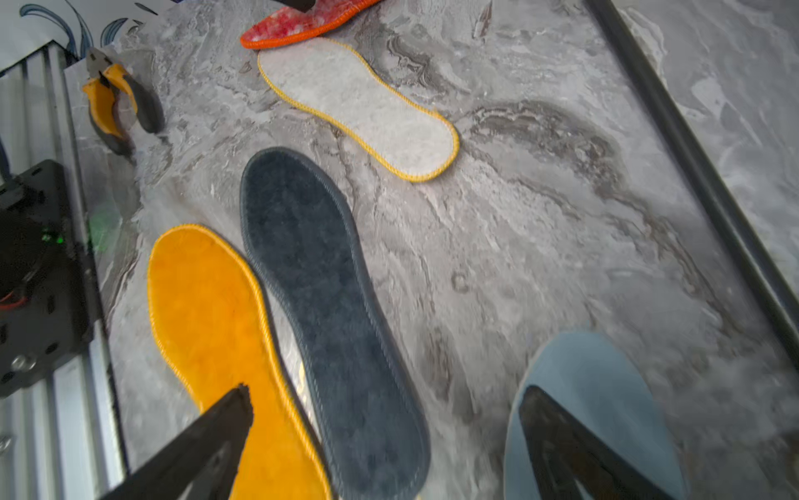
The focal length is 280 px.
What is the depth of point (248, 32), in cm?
29.3
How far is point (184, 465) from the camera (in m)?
0.06
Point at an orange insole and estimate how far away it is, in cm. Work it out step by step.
Pixel: (209, 321)
Endpoints: (185, 387), (279, 354)
Span in pixels = √((279 - 185)² + (387 - 354)²) = 100 px
True span ≈ 6.7 cm
Depth = focal length × true span / span in pixels = 280 × 6.7 / 100 = 18.8 cm
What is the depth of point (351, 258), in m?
0.20
